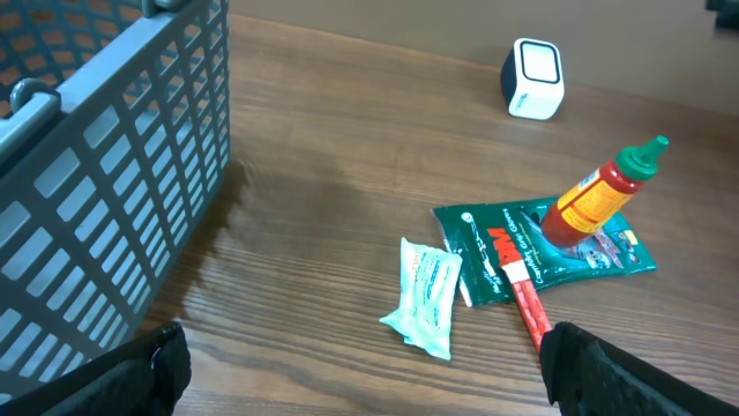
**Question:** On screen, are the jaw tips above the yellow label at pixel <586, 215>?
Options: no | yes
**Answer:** no

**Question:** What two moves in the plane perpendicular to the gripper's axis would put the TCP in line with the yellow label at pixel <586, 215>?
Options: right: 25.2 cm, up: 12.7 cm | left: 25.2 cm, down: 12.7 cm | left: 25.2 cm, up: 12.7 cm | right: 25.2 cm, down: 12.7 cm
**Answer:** right: 25.2 cm, down: 12.7 cm

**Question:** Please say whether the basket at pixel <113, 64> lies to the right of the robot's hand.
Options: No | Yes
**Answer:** No

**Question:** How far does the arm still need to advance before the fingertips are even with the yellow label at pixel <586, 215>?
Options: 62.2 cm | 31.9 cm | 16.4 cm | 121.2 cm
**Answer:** 31.9 cm

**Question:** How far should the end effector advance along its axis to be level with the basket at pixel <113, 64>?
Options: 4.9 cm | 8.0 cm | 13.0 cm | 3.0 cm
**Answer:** 13.0 cm

